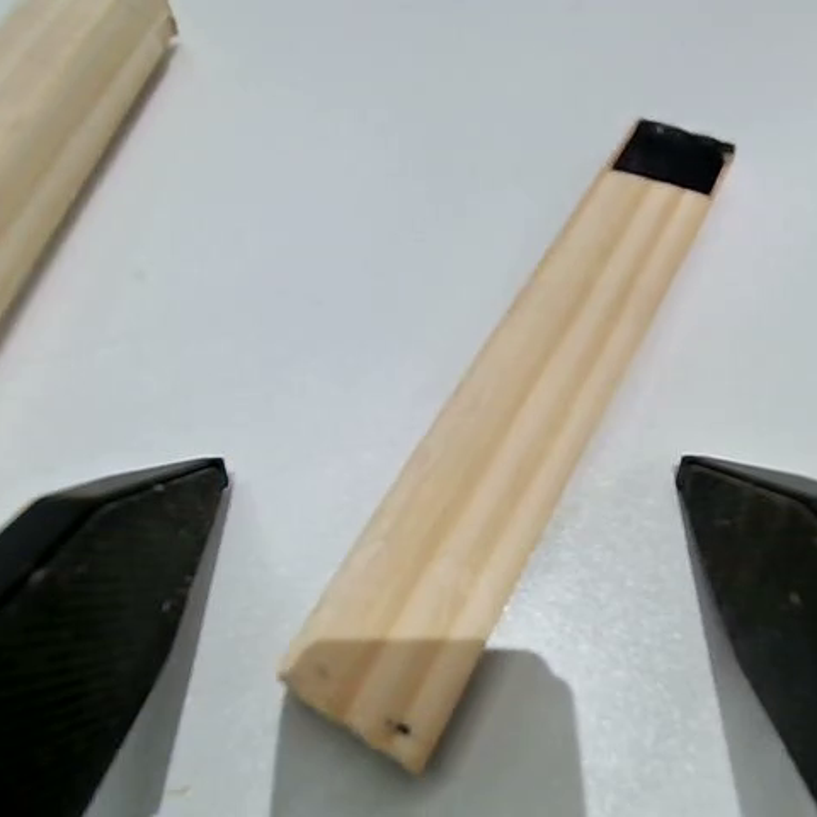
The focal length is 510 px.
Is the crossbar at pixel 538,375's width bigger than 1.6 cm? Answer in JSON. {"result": true}
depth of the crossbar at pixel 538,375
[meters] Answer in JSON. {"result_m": 0.102}
